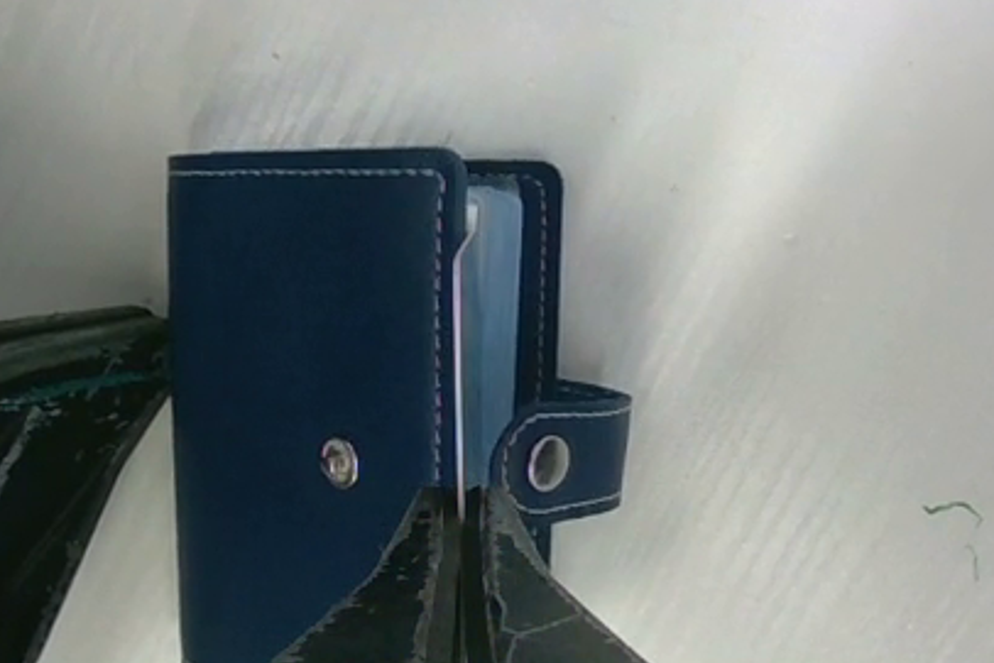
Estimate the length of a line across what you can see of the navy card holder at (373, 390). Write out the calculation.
Real size ≈ 7.8 cm
Edge pixels: (176, 421), (628, 407)
Apparent size = √((628 - 176)² + (421 - 407)²) = 452 px
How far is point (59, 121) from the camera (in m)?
0.22
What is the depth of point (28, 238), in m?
0.22
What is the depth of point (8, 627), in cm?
18.4
